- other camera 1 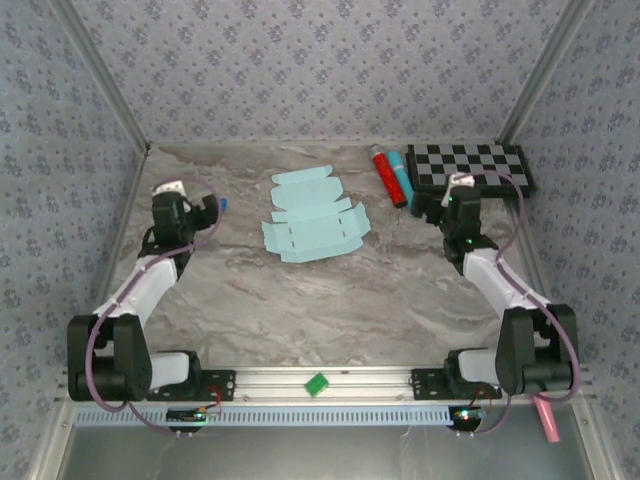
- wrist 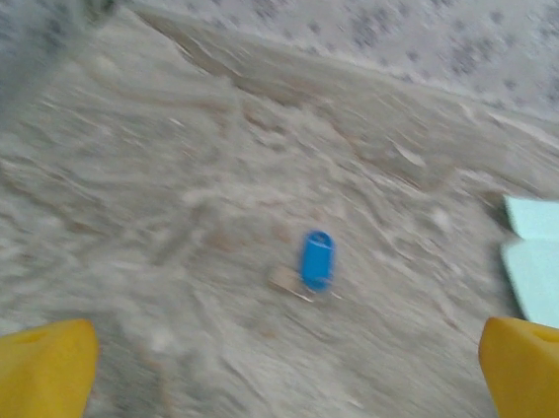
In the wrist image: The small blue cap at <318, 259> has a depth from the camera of 0.280 m.
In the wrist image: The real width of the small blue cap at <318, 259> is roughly 0.026 m.
